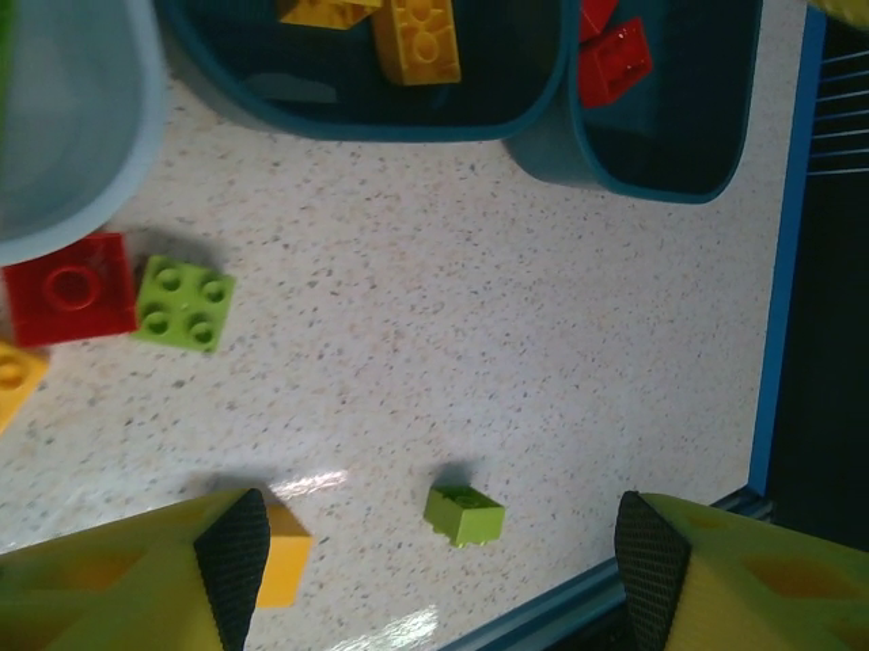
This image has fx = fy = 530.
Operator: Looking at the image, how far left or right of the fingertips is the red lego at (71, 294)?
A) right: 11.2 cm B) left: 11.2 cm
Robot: B)
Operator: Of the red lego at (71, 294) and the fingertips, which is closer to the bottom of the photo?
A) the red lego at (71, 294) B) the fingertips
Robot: B)
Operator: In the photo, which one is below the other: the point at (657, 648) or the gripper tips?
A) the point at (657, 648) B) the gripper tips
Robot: A)
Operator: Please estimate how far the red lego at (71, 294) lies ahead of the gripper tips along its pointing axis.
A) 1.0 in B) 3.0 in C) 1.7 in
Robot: B)
